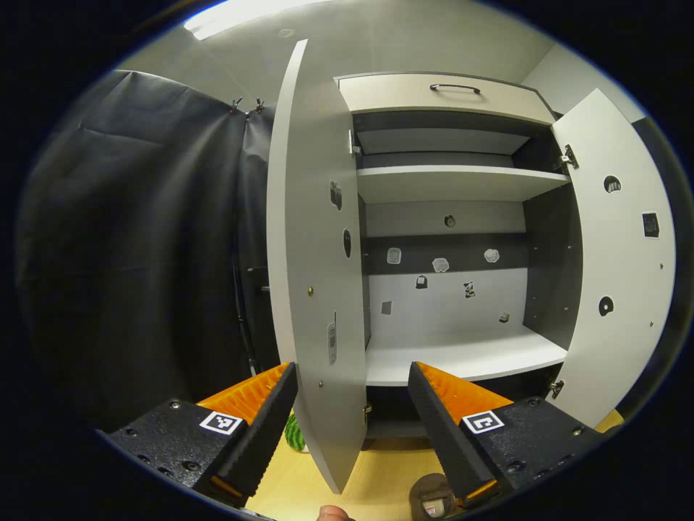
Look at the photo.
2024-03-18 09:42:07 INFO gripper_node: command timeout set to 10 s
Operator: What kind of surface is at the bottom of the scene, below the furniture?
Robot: A light yellowish, wood-like surface
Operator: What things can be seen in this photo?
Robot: An open cabinet with stickers on it, a black curtain, a ceiling light, two gripper fingers with square markers, and part of a green striped object.
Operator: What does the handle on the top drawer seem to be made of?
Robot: It seems to be made of dark metal.
Operator: Tell me the depth offset from point (x=294, y=259) to point (x=236, y=148). Round it. Don't use digits.
Robot: Twenty-one inches
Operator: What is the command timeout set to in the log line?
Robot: 10 s
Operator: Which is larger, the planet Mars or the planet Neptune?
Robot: Neptune
